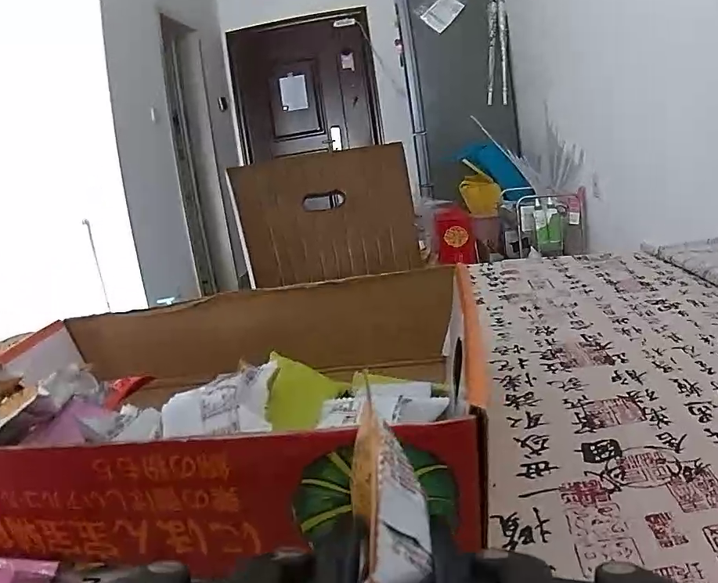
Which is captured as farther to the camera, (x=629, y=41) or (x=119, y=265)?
(x=119, y=265)

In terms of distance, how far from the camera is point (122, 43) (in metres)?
2.743

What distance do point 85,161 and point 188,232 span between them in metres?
0.986

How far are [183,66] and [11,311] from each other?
82.76 inches

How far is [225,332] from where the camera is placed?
0.424m

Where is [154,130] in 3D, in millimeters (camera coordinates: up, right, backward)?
(959, -1167, -3138)

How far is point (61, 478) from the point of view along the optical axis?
8.05 inches

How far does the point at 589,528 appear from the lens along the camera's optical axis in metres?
0.211

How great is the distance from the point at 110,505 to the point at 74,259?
290.7 centimetres

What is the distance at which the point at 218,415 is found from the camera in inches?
8.88

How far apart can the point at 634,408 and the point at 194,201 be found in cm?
371.9

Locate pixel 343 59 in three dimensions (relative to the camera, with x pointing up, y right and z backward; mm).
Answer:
(1934, -146, -4575)

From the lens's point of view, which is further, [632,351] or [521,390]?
[632,351]

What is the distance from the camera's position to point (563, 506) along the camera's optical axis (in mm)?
229

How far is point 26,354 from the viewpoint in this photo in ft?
1.272

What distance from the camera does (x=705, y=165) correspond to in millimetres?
1084

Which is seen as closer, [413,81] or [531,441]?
[531,441]
